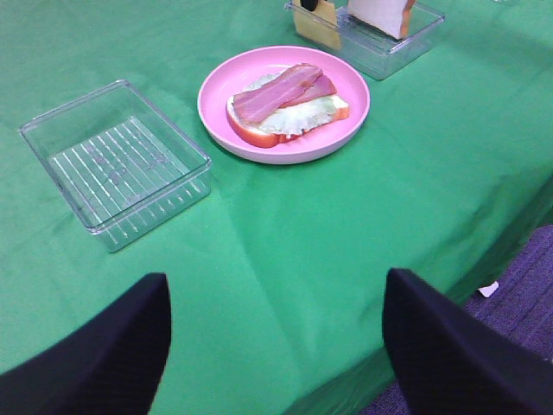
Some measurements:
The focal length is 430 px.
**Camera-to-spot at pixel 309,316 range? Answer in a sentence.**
The distance between the camera and the spot at pixel 309,316 comes out to 14.7 in.

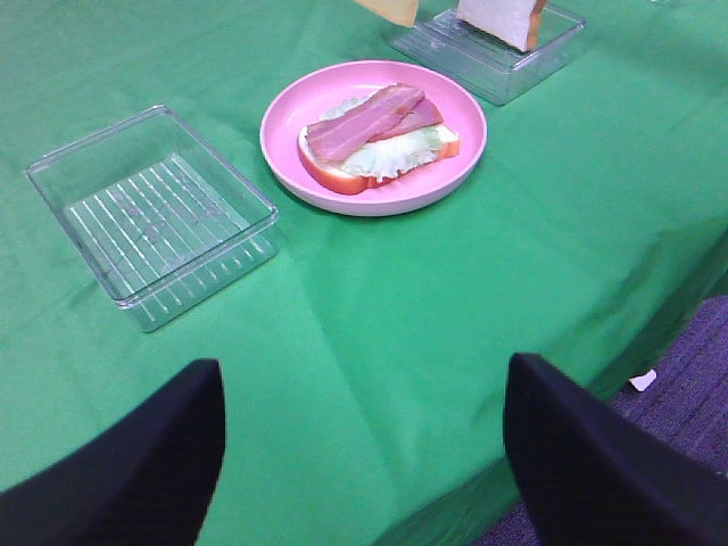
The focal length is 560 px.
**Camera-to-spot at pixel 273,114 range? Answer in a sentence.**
The distance between the camera and the spot at pixel 273,114 comes out to 21.4 in.

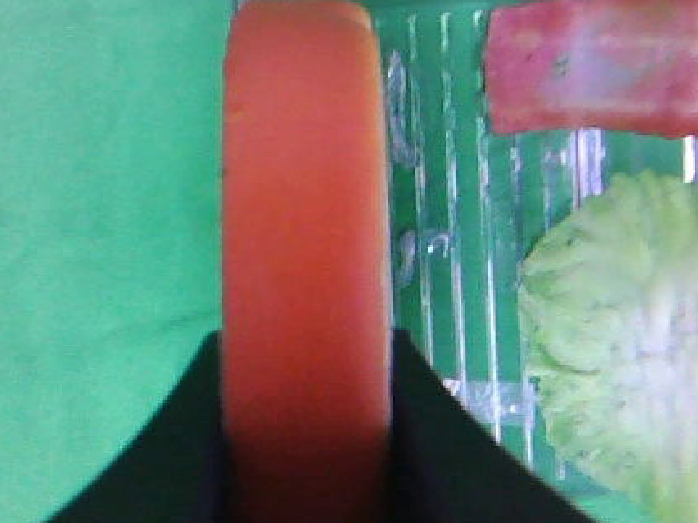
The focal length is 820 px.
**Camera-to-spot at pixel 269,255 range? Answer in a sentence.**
The distance between the camera and the spot at pixel 269,255 comes out to 3.4 in.

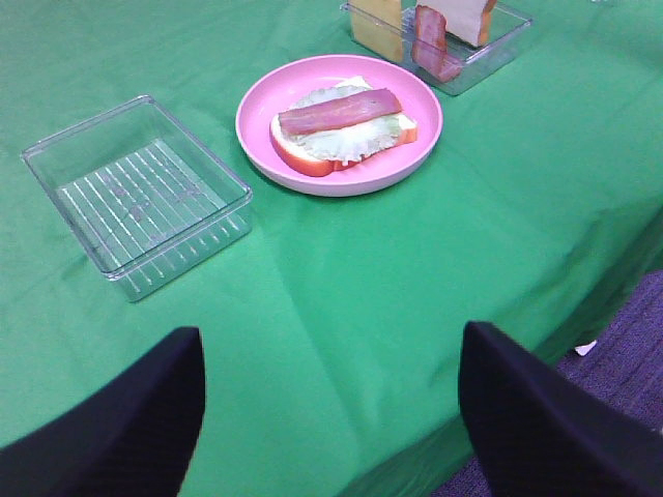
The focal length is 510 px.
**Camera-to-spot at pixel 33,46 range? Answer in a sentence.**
The distance between the camera and the spot at pixel 33,46 comes out to 26.9 in.

